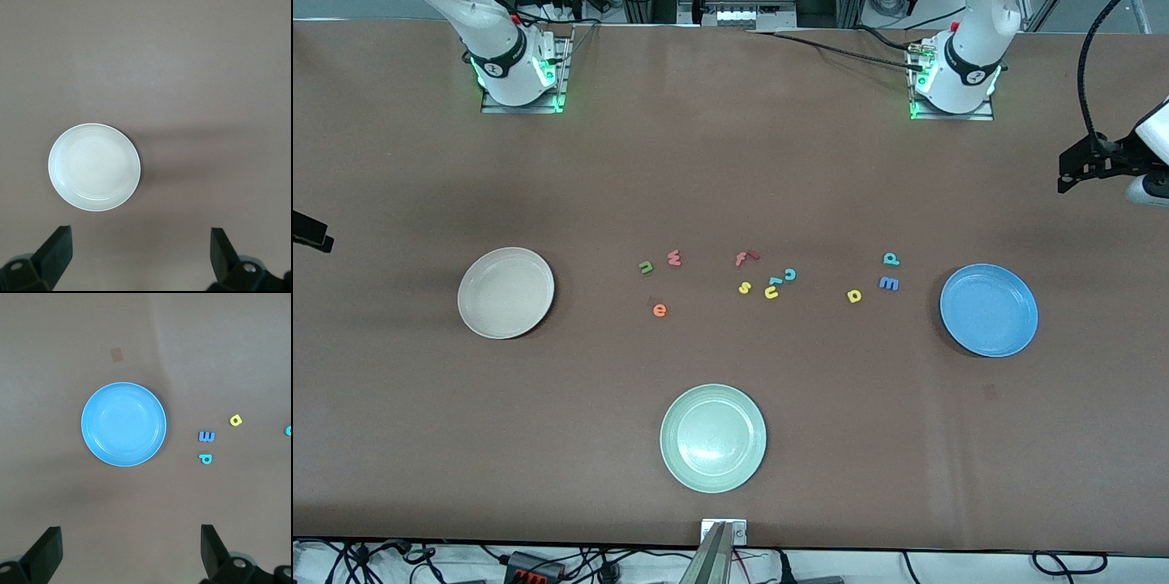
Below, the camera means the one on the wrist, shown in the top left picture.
Query: depth from camera for the beige plate at <95, 167>
Answer in cm. Reply in plain English.
Result: 53.8 cm.
Query: Tell me the distance from the viewpoint to the spot at <162, 164>. Answer in cm. Reply in plain English.
Result: It's roughly 53.4 cm from the lens.
Query: What's the camera's distance to the spot at <89, 146>? Answer in cm. Reply in plain English.
Result: 52.9 cm, roughly.
Query: Could you tell me how far apart the spot at <54, 66> and the beige plate at <95, 167> really are? Answer in cm. Reply in plain English.
Result: ~23.1 cm
Query: Say the depth of the spot at <274, 76>. Answer in cm. Reply in plain English.
Result: Approximately 48.8 cm.
Query: What depth would a depth sensor at the camera report for the spot at <90, 72>? Answer in cm. Reply in plain English.
Result: 50.2 cm from the camera.
Query: Does the spot at <253, 79> fall at a range of less than 30 cm from the camera?
Result: No.
